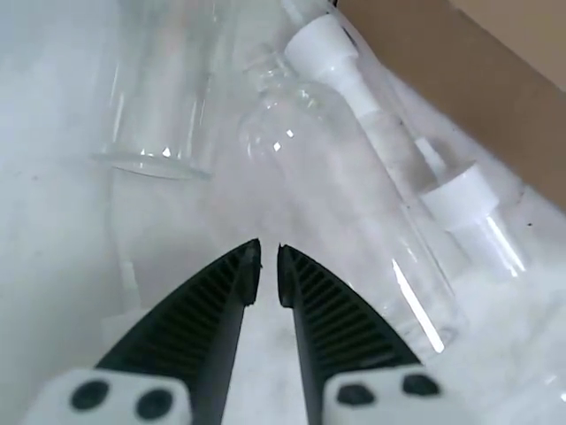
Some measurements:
Compute the depth of point 312,325 in camera coordinates.
1: 18.0 cm
2: 10.0 cm
3: 3.1 cm
4: 5.6 cm
=> 2
Can you tell how far point 454,259 is from the camera?
1: 25.9 cm
2: 15.9 cm
=> 2
Which is the more faraway one, point 24,202 or point 409,347?
1: point 24,202
2: point 409,347
=> 1
Please report the distance between the lens and point 99,135.
1: 24.1 cm
2: 11.0 cm
3: 16.3 cm
4: 35.6 cm
=> 3
Please compute the straight-line distance between point 99,135 and point 24,202.
1: 0.7 cm
2: 1.3 cm
3: 4.0 cm
4: 2.2 cm
=> 3
Estimate how far from the lens point 271,119 is.
1: 11.4 cm
2: 34.6 cm
3: 16.5 cm
4: 23.9 cm
=> 3
Give me the direct distance from point 271,119 to point 312,325.
1: 36.5 cm
2: 9.4 cm
3: 18.5 cm
4: 72.0 cm
=> 2
Give the depth of point 325,404 relative to the camera.
1: 2.1 cm
2: 1.1 cm
3: 4.0 cm
4: 7.5 cm
=> 4
